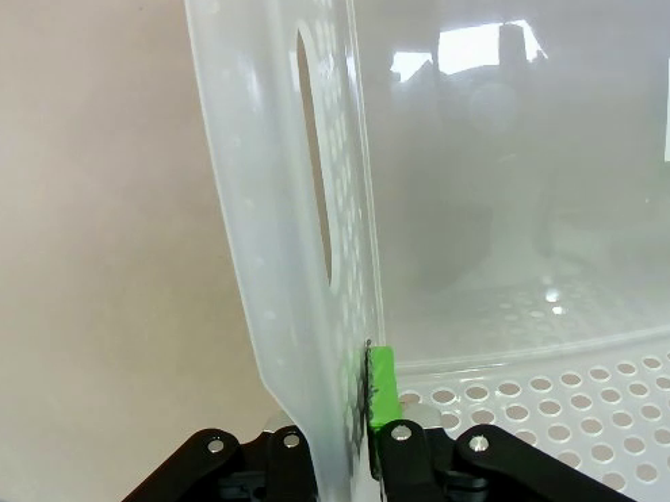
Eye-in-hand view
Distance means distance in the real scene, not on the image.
The distance from point 163,66 to point 427,341 is 0.143 m.
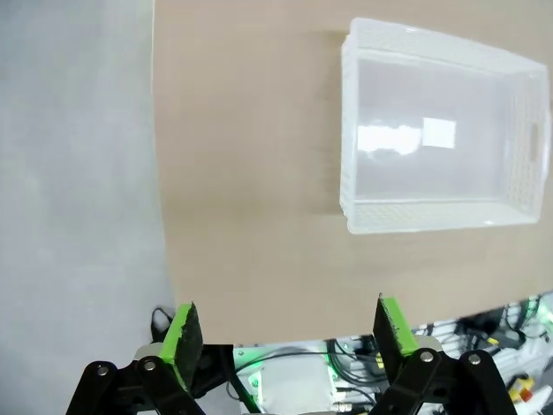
The distance from point 66,130 to point 442,76 is 1.203 m.
